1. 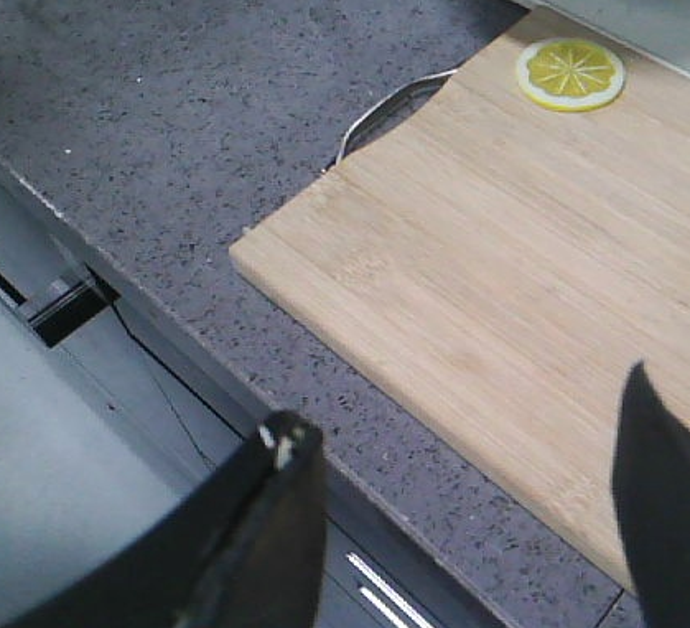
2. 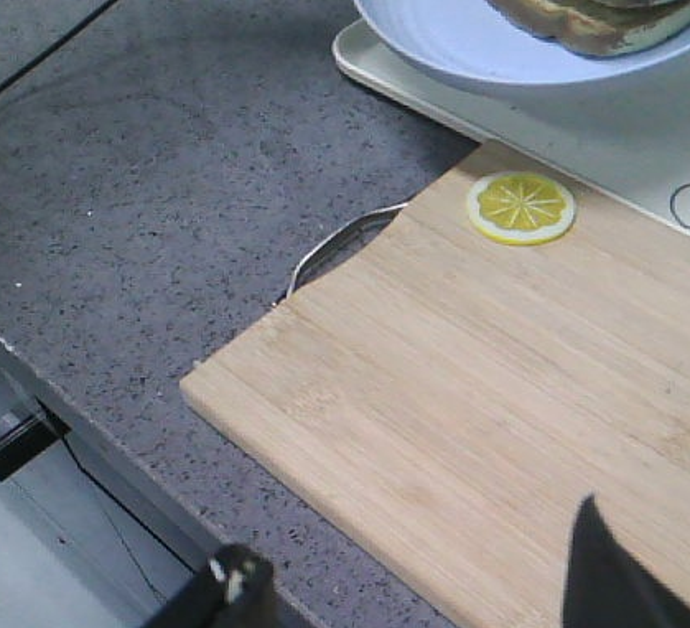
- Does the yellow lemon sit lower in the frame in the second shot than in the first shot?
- Yes
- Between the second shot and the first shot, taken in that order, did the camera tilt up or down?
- Down
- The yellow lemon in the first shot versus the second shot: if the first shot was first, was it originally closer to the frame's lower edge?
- No
